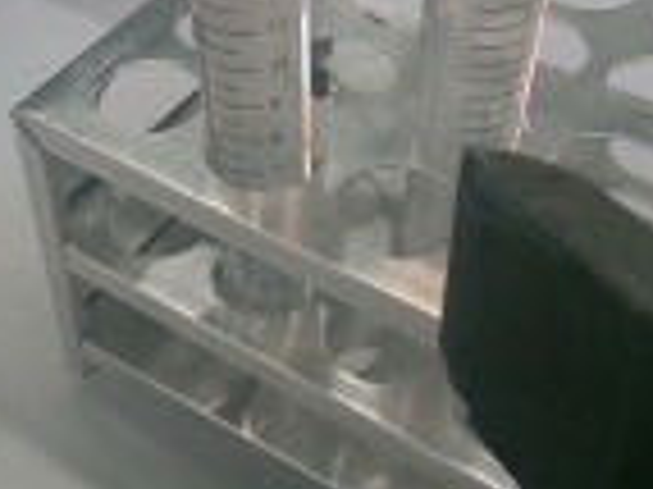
nearer item, point (x=102, y=427) vs point (x=481, y=66): point (x=481, y=66)
nearer item, point (x=2, y=2) vs point (x=139, y=61): point (x=139, y=61)
nearer item, point (x=550, y=358) vs point (x=253, y=125): point (x=550, y=358)
estimated depth of point (x=353, y=212) (cm): 15.1
distance between point (x=102, y=427) and point (x=139, y=61) (cm): 7.9
Distance (point (x=550, y=358), point (x=2, y=2)) (cm): 25.9
estimated 3D distance, point (x=481, y=66) to point (x=353, y=212) (cm): 2.7
